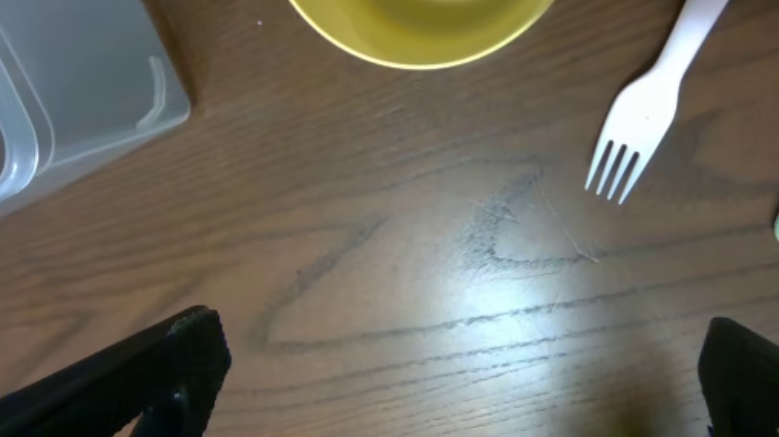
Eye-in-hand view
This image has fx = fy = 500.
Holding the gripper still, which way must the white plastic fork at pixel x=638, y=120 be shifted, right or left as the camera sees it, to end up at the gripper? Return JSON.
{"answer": "left"}
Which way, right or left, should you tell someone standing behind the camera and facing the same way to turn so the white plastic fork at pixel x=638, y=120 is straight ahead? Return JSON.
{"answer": "right"}
